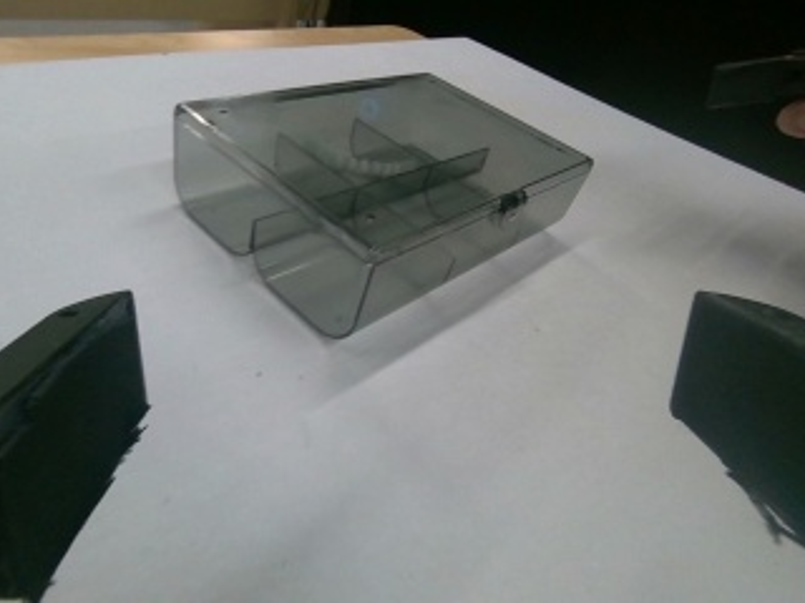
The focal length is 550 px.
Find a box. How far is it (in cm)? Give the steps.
Location: (333, 187)
Opposite edges: (202, 227), (583, 178)
Apparent size = √((583 - 202)² + (227 - 178)²) = 384 px
Real size ≈ 20.1 cm
Depth = focal length · real size / apparent size = 550 · 20.1 / 384 = 28.8 cm
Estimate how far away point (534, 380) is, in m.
0.227
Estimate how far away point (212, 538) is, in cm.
15.0
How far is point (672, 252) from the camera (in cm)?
34.3
